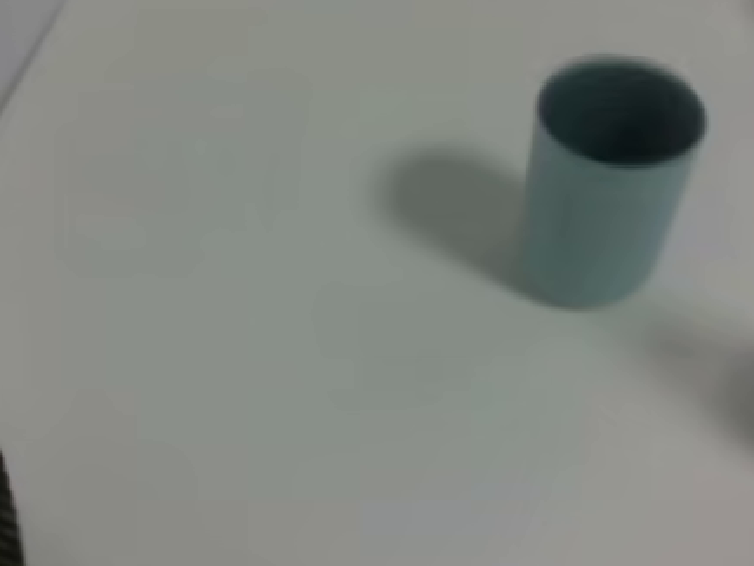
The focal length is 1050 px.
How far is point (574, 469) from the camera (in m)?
0.443
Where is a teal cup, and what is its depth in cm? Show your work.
Position in the image: (612, 190)
Endpoints: (592, 306), (629, 60)
Size in pixels = √((629 - 592)² + (306 - 60)²) = 249 px
Physical size ≈ 11.3 cm
Depth = focal length × physical size / size in pixels = 1050 × 11.3 / 249 = 47.7 cm
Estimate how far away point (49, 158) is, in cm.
58.3
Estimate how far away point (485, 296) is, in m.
0.513
